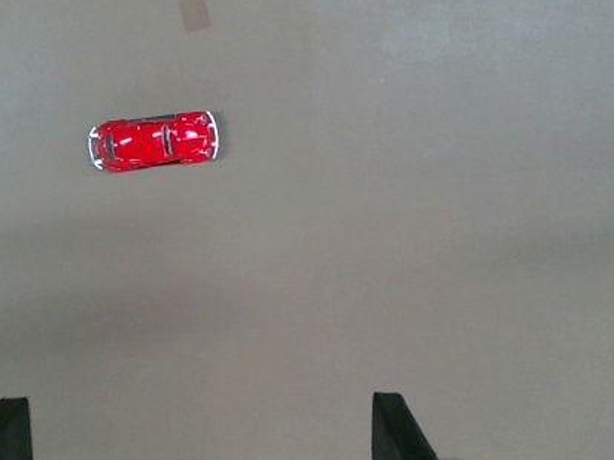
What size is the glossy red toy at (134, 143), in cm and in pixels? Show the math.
Real span: about 12.0 cm
Opposite edges: (88, 149), (217, 134)
Span in pixels = sqrt((217 - 88)^2 + (149 - 134)^2) = 130 px
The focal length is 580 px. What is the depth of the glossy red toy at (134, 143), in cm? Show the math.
Depth = focal length * real span / span in pixels = 580 * 12.0 / 130 = 53.5 cm
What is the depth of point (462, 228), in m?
0.535
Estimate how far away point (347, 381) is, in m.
0.560
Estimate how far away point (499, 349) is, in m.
0.550
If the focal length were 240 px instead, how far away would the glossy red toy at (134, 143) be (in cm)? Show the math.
Depth = focal length * real span / span in pixels = 240 * 12.0 / 130 = 22.2 cm
